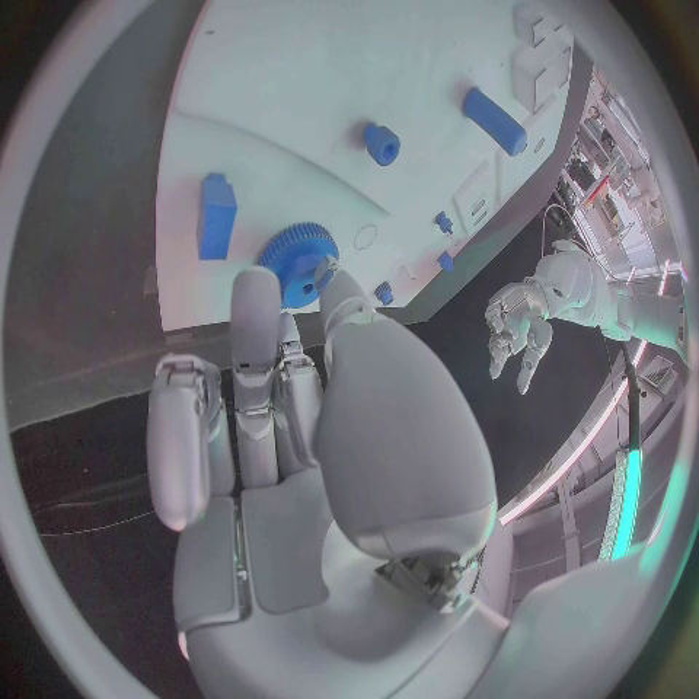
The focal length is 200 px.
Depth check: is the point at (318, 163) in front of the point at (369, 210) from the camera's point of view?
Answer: Yes
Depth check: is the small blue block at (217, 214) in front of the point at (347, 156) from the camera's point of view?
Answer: Yes
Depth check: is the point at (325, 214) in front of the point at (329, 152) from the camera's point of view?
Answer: No
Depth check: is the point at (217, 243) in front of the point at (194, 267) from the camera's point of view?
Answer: Yes
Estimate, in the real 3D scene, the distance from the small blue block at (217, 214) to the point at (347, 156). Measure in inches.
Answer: Around 2.5 inches, point to point.
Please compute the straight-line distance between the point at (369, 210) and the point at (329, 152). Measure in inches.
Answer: Approximately 2.7 inches.
